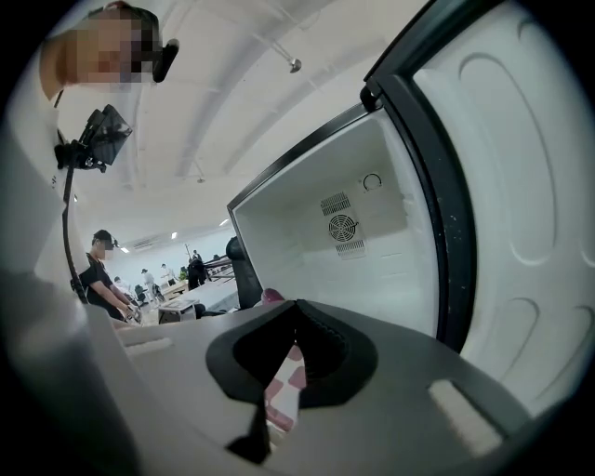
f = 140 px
The photo places pixel (383,240) at a depth of 14.5 inches.
The photo places pixel (391,178) at a depth of 12.3 inches.
The camera is separated from pixel (410,303) by 13.3 inches.
The straight-line distance between pixel (388,200) and pixel (391,178) is 2.3 inches.
